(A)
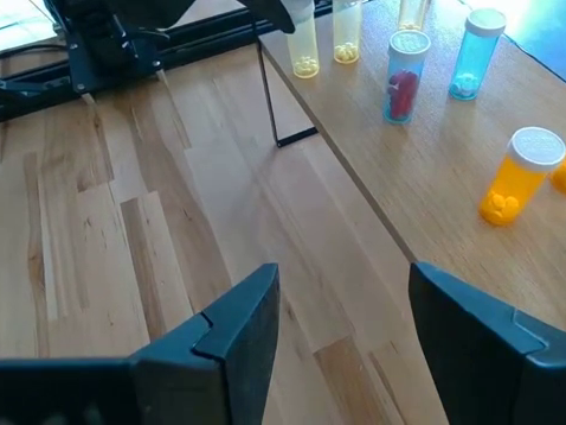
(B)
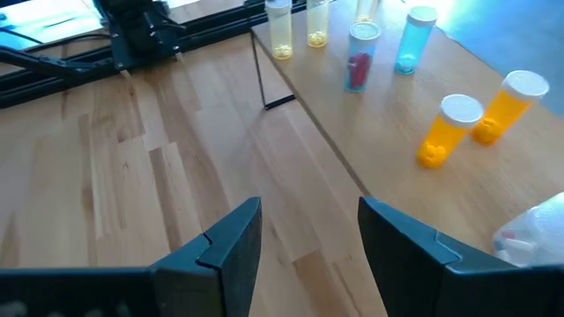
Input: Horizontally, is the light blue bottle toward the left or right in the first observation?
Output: Right
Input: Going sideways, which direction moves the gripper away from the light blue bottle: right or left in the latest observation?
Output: Left
